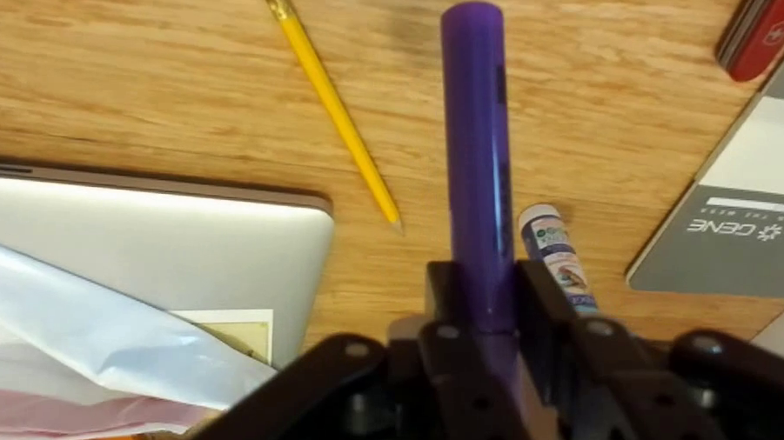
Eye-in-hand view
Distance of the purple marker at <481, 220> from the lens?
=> about 0.167 metres
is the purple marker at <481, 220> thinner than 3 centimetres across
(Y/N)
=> Y
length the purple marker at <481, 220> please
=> about 0.088 metres
